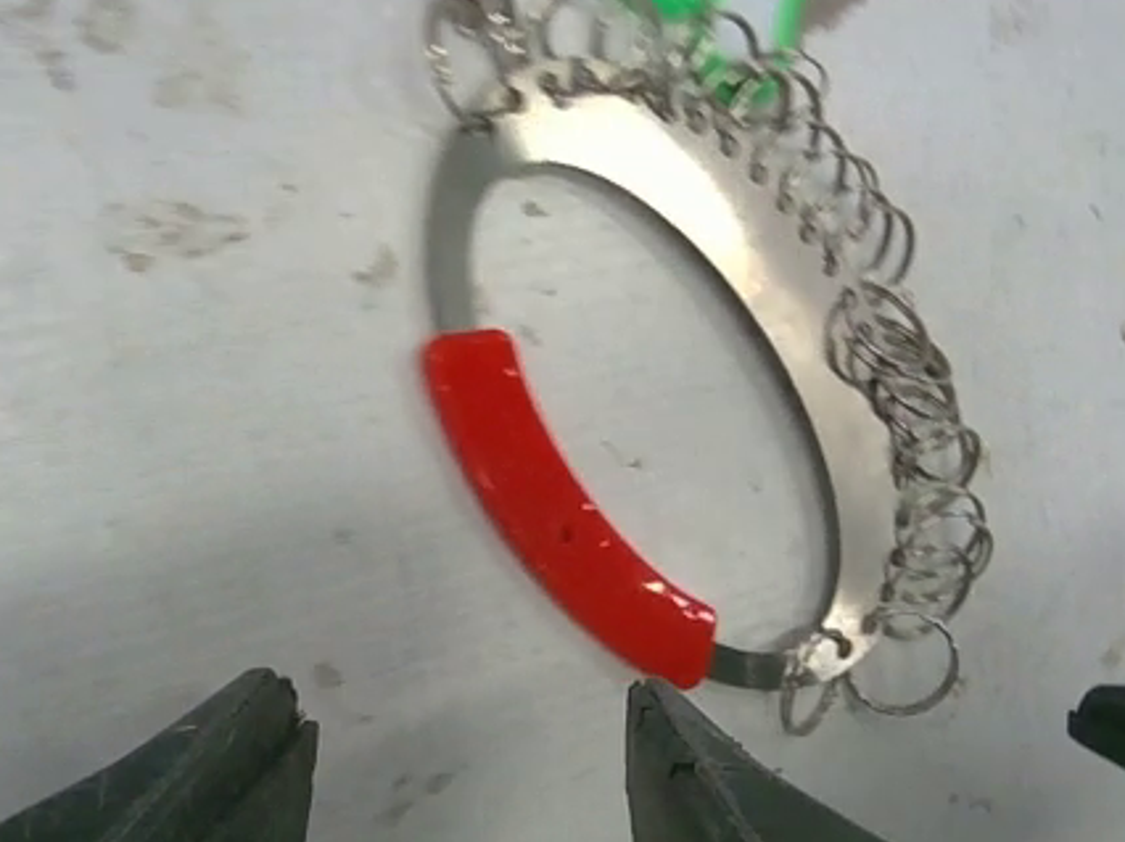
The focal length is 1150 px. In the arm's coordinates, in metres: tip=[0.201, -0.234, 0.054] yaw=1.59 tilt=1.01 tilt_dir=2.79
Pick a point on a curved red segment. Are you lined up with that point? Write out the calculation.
Curved red segment: at (608, 589)
Going straight down, the gripper lands at: (333, 673)
Error right in the image ~ 0.051 m
Error up in the image ~ 0.014 m
Image right, in the arm's axes = (cos(yaw), sin(yaw)) = (cos(1.59), sin(1.59)) = (-0.019, 1.000)
Image up, in the arm's axes = (-sin(yaw), cos(yaw)) = (-1.000, -0.019)
Move = error right * image right + error up * image up = 0.051 * (-0.019, 1.000) + 0.014 * (-1.000, -0.019) = (-0.015, 0.051) m
Goal = tip + move = (0.201, -0.234) + (-0.015, 0.051) = (0.186, -0.183) m
Distance to move = sqrt((-0.015)**2 + 0.051**2) = 0.053 m
Lined up (within 0.02 m)? 0.053 >= 0.02, so no
